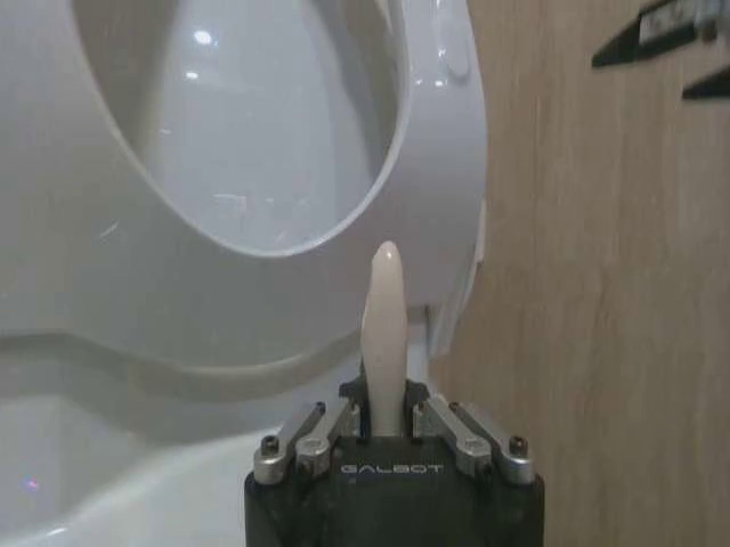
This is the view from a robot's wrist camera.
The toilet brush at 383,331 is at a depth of 0.16 meters.
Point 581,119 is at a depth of 0.57 meters.
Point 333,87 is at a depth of 0.35 meters.
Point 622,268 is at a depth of 0.52 meters.
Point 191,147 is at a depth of 0.29 meters.
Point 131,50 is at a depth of 0.26 meters.
